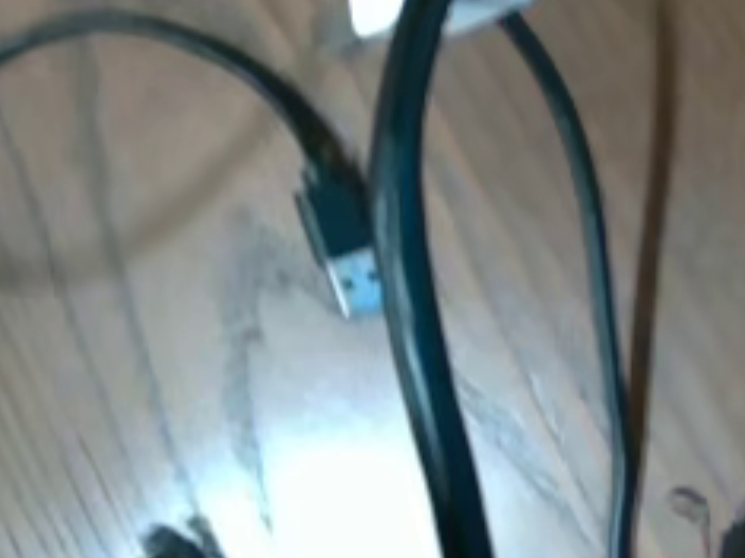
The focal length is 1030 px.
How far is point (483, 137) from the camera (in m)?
0.229
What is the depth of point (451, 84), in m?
0.231
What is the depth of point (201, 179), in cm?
24.9
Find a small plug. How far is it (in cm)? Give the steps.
Position in the image: (337, 194)
Endpoints: (326, 169), (351, 319)
Span in the image = sqrt((351 - 326)**2 + (319 - 169)**2) = 152 px
True span ~ 3.5 cm
Depth = focal length * true span / span in the image = 1030 * 3.5 / 152 = 23.7 cm
